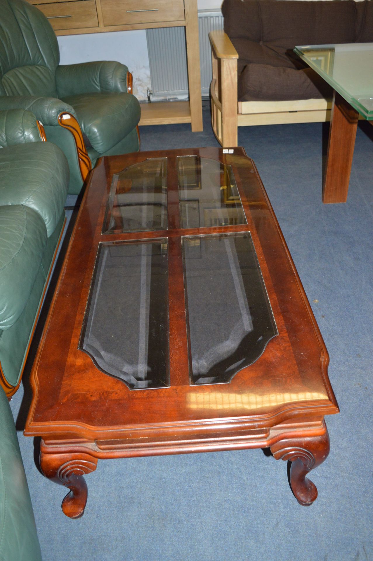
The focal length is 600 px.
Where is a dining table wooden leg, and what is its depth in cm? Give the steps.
Position in the image: (339, 150)
Edges: (334, 202), (344, 98)
Apparent size = √((344 − 334)² + (202 − 98)²) = 104 px
Real size ≈ 44.0 cm
Depth = focal length × real size / apparent size = 600 × 44.0 / 104 = 253.8 cm
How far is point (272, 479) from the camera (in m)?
1.659
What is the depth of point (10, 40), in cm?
282.7
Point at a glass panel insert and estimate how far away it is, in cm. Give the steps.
Position in the image: (225, 306)
Edges: (221, 234), (227, 381)
Apparent size = √((227 − 221)² + (381 − 234)²) = 147 px
Real size ≈ 41.4 cm
Depth = focal length × real size / apparent size = 600 × 41.4 / 147 = 169.0 cm
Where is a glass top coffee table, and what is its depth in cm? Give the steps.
Position in the image: (179, 325)
Edges: (170, 451), (187, 151)
Apparent size = √((187 − 170)² + (451 − 151)²) = 300 px
Real size ≈ 80.2 cm
Depth = focal length × real size / apparent size = 600 × 80.2 / 300 = 160.4 cm
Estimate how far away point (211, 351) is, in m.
1.574
